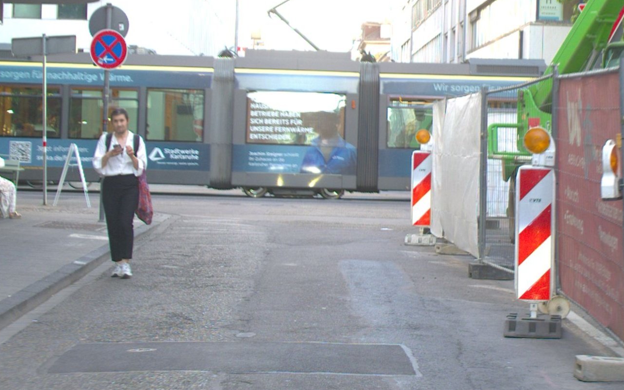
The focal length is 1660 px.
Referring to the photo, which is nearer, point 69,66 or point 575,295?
point 575,295

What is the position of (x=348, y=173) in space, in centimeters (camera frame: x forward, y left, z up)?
(3902, -85, 50)

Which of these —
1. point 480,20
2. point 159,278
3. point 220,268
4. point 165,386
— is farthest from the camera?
point 480,20

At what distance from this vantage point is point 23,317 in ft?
42.8

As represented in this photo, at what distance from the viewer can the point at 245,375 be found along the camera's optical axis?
1021 centimetres

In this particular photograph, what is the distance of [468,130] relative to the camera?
63.7 feet

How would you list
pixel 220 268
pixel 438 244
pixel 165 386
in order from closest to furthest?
pixel 165 386 < pixel 220 268 < pixel 438 244

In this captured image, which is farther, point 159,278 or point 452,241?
point 452,241

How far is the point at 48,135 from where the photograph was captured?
128ft

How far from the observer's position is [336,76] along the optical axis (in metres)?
39.0

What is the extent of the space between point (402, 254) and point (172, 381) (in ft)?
35.1

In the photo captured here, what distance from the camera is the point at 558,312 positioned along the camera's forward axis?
13.8 meters

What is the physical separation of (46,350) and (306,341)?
184 centimetres

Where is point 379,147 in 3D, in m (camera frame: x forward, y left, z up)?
(38.99, -1.59, 1.11)

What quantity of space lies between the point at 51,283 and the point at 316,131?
939 inches

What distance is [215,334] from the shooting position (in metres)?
12.1

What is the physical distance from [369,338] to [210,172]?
27.0 metres

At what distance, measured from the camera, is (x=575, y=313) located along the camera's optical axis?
44.9 ft

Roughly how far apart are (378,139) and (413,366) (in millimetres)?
28430

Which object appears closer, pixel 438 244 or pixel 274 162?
pixel 438 244

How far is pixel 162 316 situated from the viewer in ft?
43.2

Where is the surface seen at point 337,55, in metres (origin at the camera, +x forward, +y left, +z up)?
(39.32, -0.60, 3.29)

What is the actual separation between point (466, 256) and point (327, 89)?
18.7m
